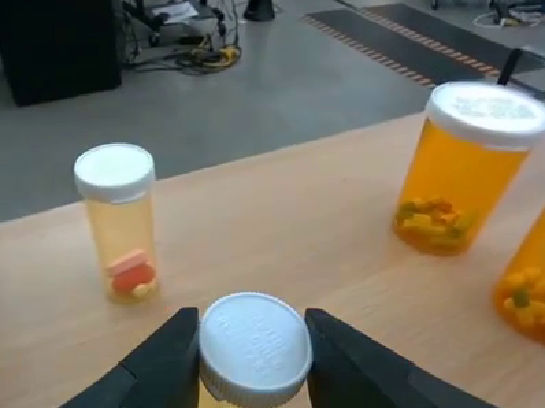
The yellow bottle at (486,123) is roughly 4.1cm across.
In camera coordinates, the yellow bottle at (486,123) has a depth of 16.3cm.
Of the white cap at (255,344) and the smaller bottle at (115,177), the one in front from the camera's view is the white cap.
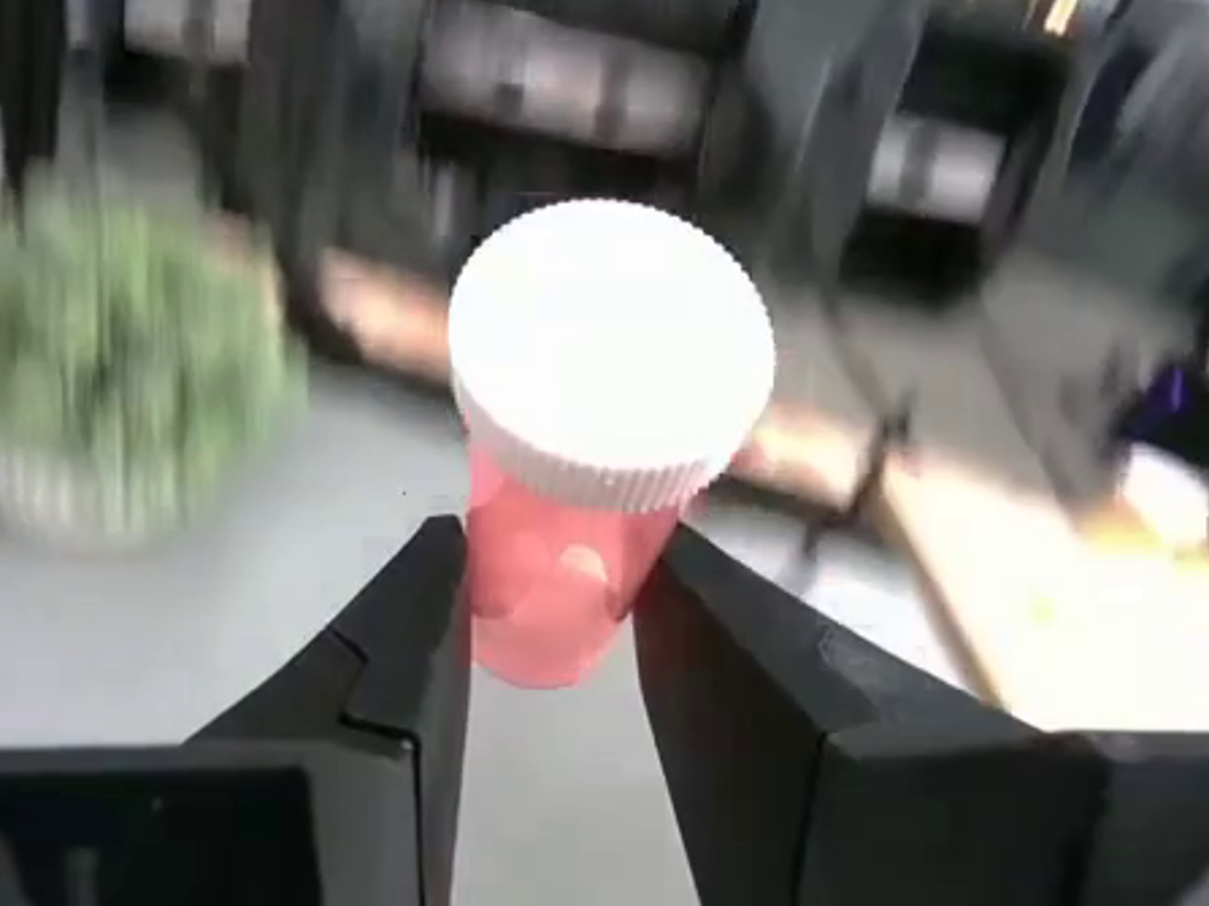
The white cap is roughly 2.4cm across.
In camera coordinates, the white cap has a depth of 6.8cm.
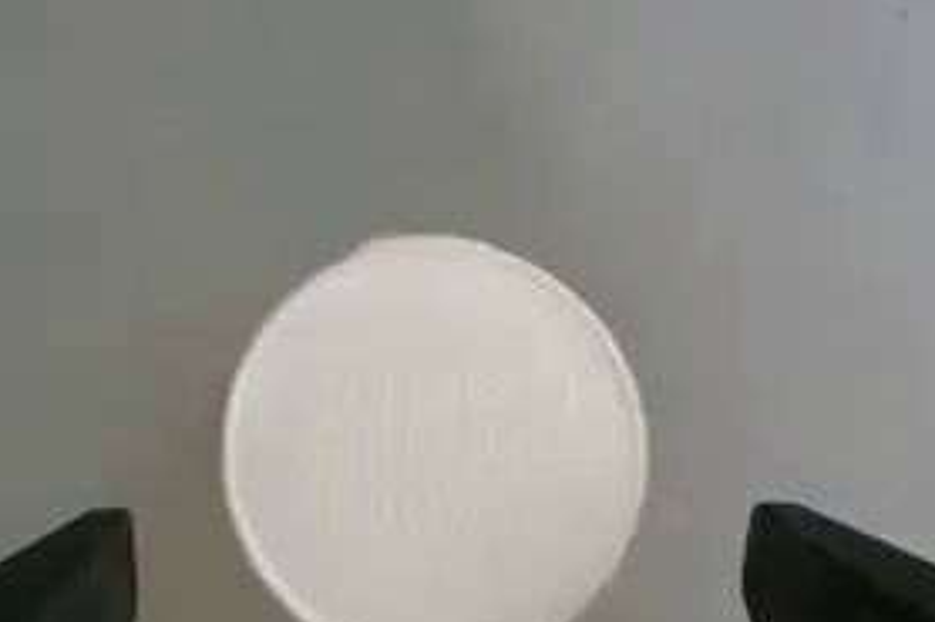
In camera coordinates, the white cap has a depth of 10.3cm.
